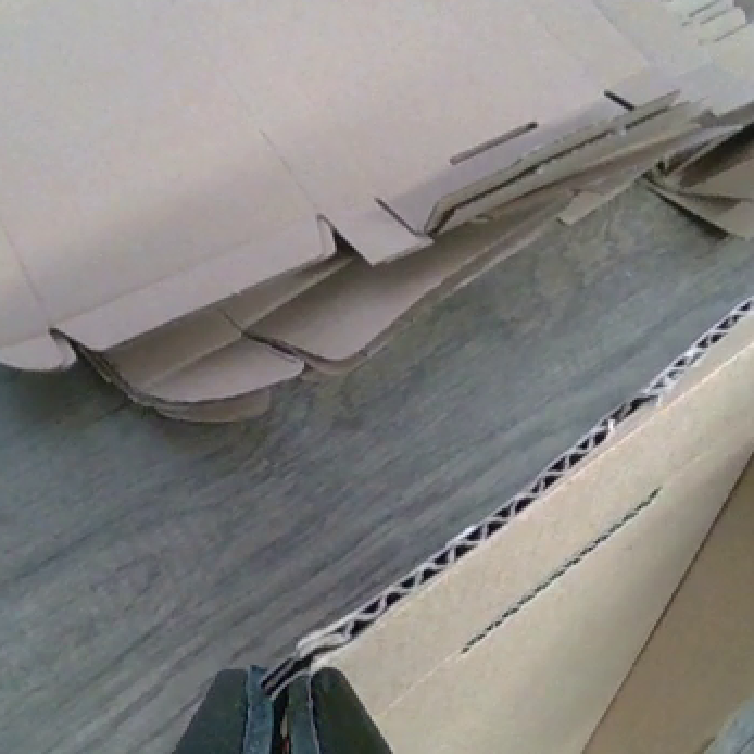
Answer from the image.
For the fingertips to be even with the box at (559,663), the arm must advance 6 centimeters.
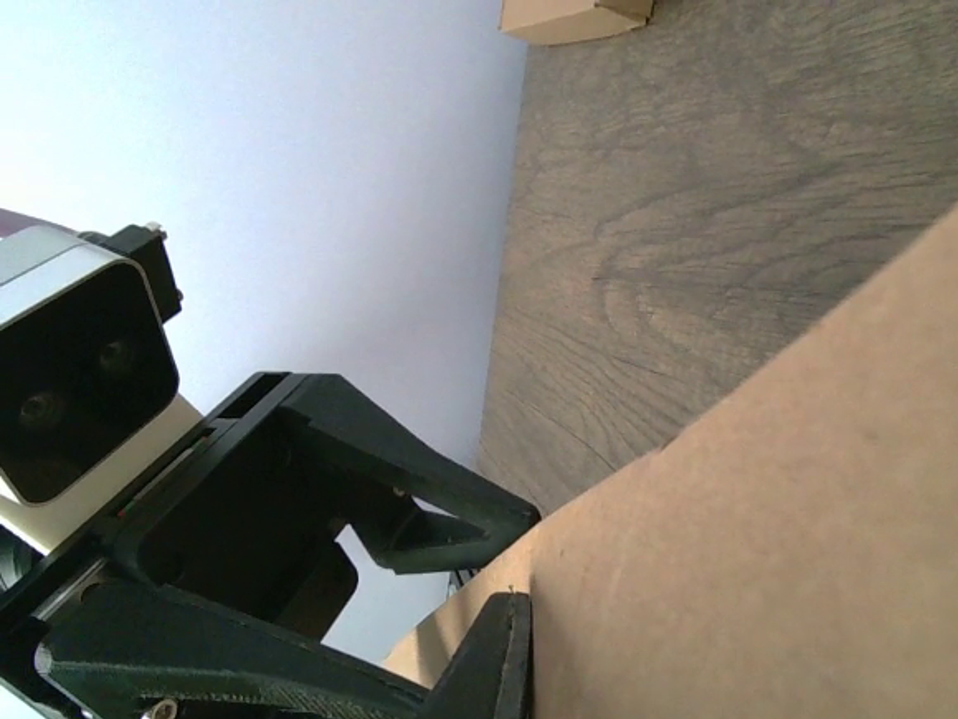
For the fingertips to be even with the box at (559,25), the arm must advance 39 centimeters.
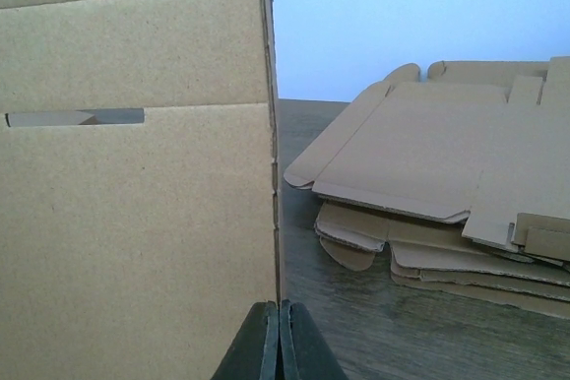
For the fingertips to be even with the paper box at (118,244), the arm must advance 3 centimeters.
